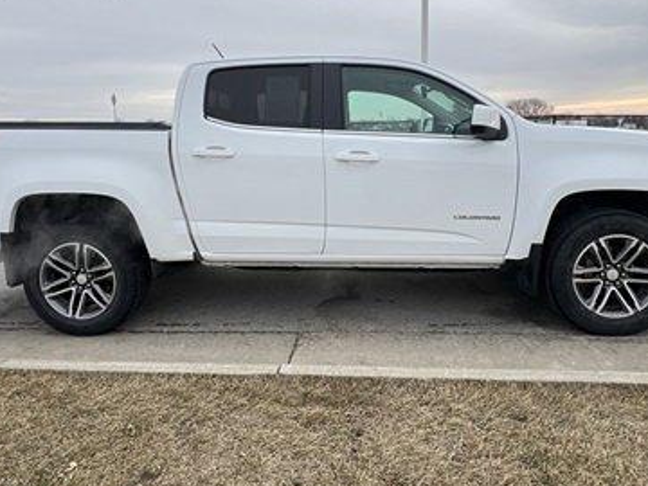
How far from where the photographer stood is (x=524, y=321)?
442 cm

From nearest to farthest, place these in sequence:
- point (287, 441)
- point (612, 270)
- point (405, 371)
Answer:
1. point (287, 441)
2. point (405, 371)
3. point (612, 270)

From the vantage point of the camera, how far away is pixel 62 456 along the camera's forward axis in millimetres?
2712

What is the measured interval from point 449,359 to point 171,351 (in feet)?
5.80

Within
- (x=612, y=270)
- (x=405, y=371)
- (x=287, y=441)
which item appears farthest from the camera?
(x=612, y=270)

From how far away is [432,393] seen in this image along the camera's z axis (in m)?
3.19

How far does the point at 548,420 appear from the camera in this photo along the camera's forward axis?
2.91m

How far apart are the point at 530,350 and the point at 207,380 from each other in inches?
79.6

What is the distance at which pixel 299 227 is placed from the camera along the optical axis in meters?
4.13

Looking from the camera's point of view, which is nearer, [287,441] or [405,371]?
[287,441]

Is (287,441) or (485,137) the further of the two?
(485,137)

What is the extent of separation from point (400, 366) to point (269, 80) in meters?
2.12

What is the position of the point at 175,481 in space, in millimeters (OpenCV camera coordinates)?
(-610, 970, 2542)

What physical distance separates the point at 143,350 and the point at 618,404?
9.24 ft

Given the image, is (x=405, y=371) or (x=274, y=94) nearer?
(x=405, y=371)

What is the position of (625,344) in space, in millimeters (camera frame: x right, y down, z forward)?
(1992, 661, 3972)

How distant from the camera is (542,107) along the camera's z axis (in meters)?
15.2

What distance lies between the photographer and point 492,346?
3934mm

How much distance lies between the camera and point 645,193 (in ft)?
13.3

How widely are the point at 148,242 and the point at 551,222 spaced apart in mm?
2837

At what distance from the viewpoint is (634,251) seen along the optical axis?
401 centimetres

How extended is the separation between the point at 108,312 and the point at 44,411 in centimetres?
119

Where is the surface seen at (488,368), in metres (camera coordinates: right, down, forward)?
(0.97, 0.73, 3.57)
